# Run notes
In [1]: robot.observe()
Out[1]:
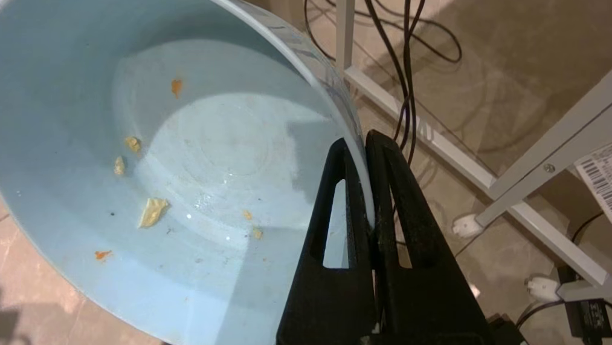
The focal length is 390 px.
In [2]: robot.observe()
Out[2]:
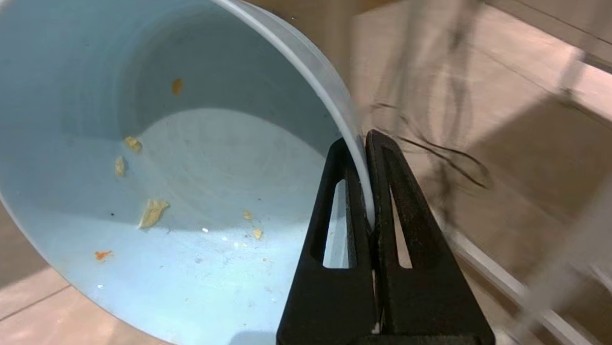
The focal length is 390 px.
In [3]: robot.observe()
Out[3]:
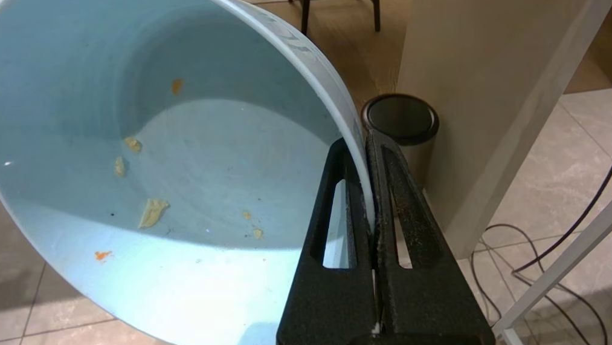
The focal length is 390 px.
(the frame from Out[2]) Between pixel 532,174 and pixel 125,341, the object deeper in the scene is pixel 532,174.
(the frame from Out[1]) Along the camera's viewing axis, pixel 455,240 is 697 mm out.
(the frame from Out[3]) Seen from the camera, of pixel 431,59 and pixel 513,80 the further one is pixel 431,59.
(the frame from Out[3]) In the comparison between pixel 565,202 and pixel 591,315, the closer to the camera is pixel 591,315.
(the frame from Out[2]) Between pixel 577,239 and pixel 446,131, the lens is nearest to pixel 577,239.
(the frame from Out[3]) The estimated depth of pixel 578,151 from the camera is 1273 mm.
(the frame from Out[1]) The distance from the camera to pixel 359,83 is 683 mm.
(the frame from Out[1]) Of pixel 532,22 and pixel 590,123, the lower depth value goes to pixel 590,123.
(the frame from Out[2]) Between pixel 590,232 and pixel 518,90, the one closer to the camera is pixel 590,232.
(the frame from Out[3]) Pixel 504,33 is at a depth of 692 mm.
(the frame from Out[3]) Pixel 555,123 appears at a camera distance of 1364 mm.
